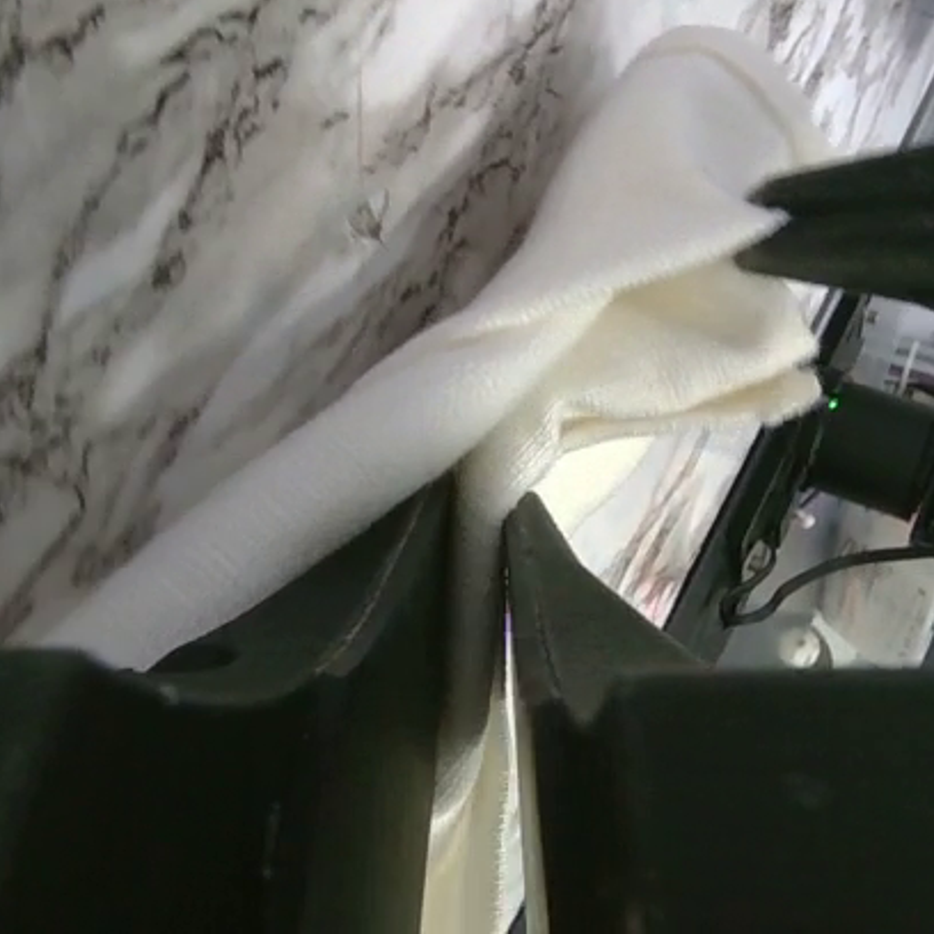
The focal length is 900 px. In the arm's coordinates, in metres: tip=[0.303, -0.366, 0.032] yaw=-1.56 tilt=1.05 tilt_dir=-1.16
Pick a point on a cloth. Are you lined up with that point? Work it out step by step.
Cloth: at (619, 328)
Going straight down, the gripper lands at: (404, 484)
Error right in the picture ≈ 0.013 m
Error up in the picture ≈ 0.032 m
Picture right, in the arm's axes = (cos(yaw), sin(yaw)) = (cos(-1.56), sin(-1.56)) = (0.011, -1.000)
Picture up, in the arm's axes = (-sin(yaw), cos(yaw)) = (1.000, 0.011)
Move = error right × picture right + error up × picture up = 0.013 × (0.011, -1.000) + 0.032 × (1.000, 0.011) = (0.032, -0.013) m
New position = tip + move = (0.303, -0.366) + (0.032, -0.013) = (0.335, -0.379) m
Distance to move = √(0.032² + (-0.013)²) = 0.035 m
Lined up (within 0.02 m)? 0.035 ≥ 0.02, so no
